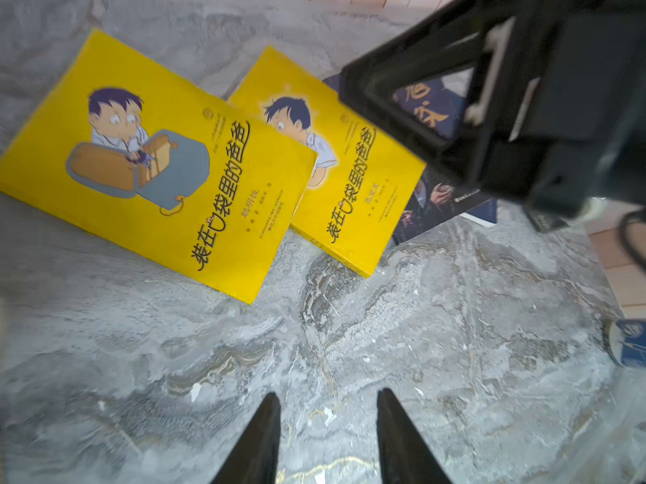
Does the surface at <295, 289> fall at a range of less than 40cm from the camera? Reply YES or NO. YES
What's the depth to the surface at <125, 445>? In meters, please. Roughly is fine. 0.20m
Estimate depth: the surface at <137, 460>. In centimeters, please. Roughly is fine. 20cm
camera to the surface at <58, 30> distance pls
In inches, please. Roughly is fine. 10in
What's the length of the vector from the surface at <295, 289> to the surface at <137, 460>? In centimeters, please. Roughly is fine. 17cm
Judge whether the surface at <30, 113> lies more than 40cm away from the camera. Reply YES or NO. NO
